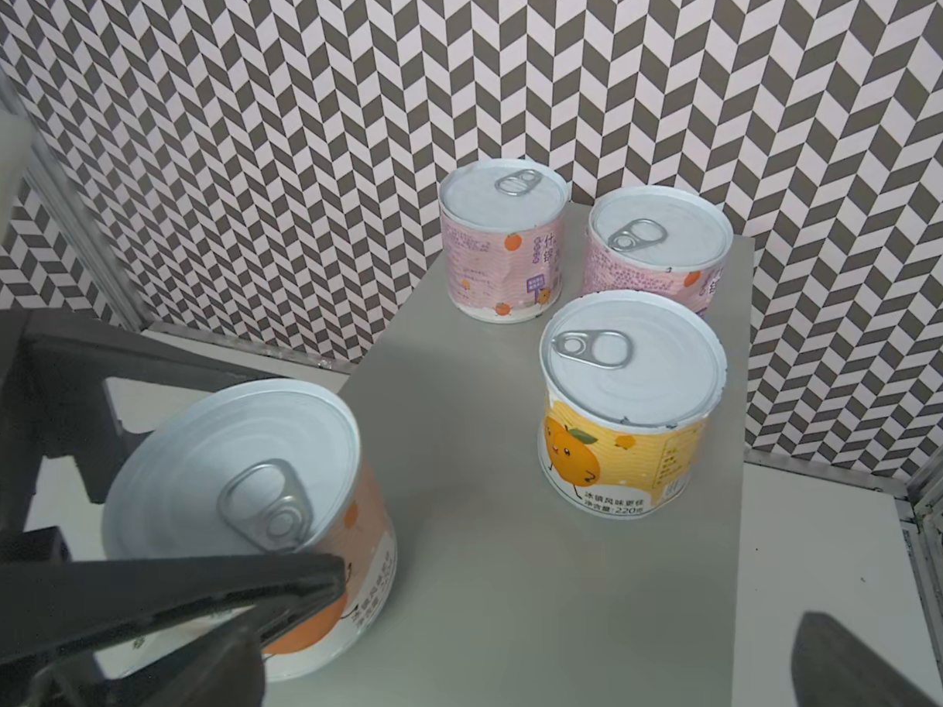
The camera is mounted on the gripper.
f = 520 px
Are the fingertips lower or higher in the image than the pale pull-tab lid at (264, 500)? In the image, the fingertips appear lower than the pale pull-tab lid at (264, 500).
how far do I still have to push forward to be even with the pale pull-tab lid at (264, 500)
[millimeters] The pale pull-tab lid at (264, 500): 63 mm.
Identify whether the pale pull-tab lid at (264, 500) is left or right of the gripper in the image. Left for the pale pull-tab lid at (264, 500).
